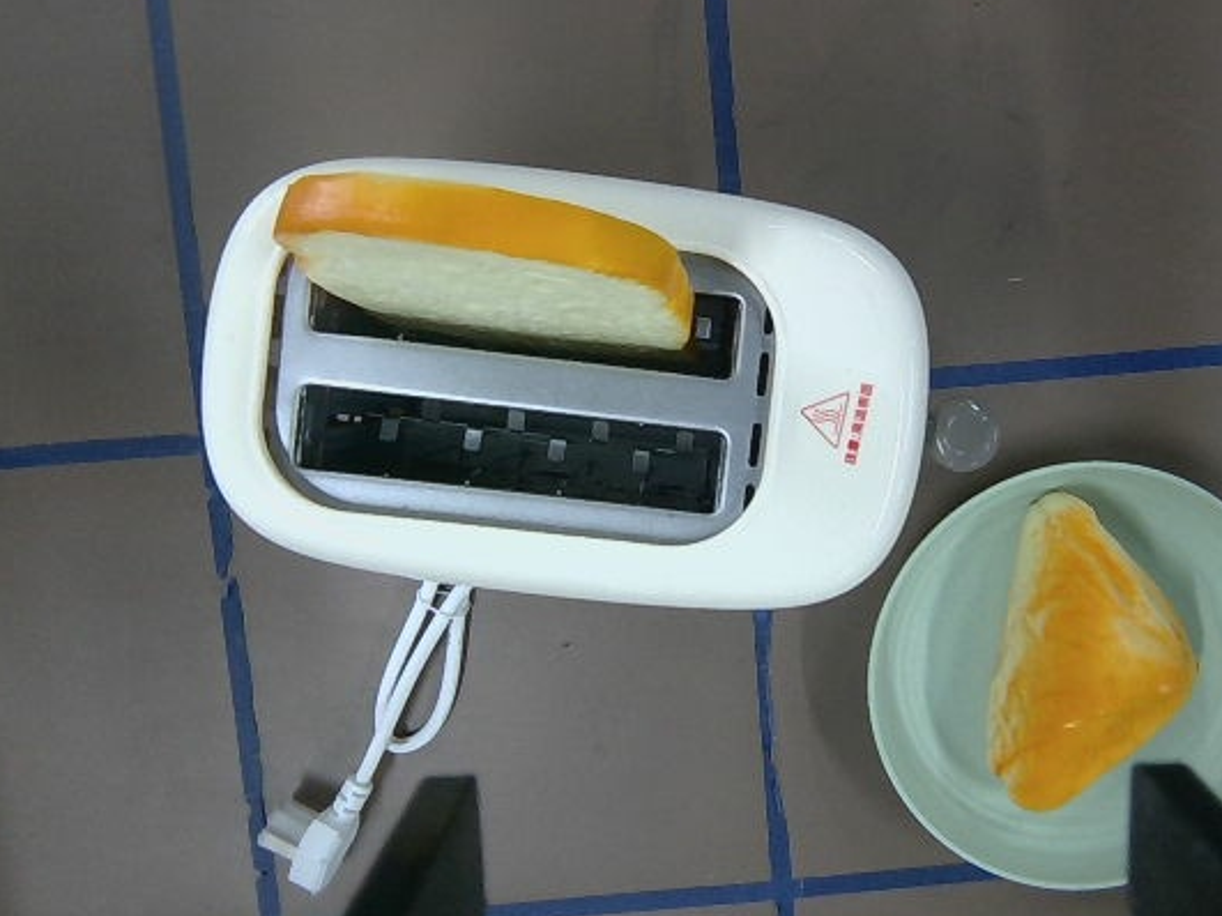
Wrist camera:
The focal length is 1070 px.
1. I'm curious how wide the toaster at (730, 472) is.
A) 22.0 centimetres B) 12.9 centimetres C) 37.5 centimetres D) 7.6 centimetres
B) 12.9 centimetres
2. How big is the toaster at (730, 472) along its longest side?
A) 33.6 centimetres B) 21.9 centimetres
B) 21.9 centimetres
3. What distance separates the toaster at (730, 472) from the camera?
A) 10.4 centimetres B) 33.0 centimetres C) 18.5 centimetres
B) 33.0 centimetres
